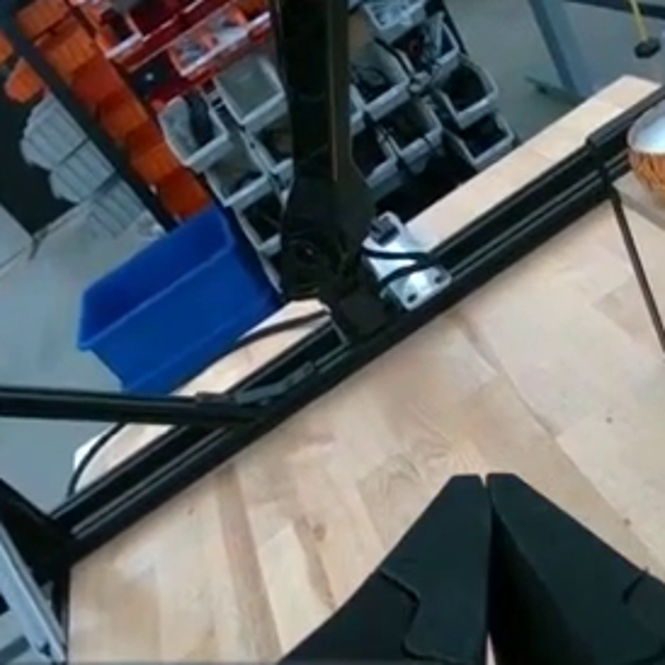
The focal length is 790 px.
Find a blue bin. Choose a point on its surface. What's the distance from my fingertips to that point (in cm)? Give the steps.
Where the fingertips would meet: at (480, 505), depth ≈ 10.9 cm
Blue bin: at (188, 294), depth ≈ 219.4 cm
Ahead = object depth − fingertip depth = 219.4 − 10.9 = 208.5 cm
Right of the fingertips ≈ -61.3 cm
Down from the fingertips ≈ -23.4 cm
Total distance = √(ahead² + right² + down²) = √(208.5² + (-61.3)² + (-23.4)²) = 218.6 cm
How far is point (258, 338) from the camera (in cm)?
83.3
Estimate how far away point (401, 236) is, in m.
0.804
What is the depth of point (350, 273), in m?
0.679
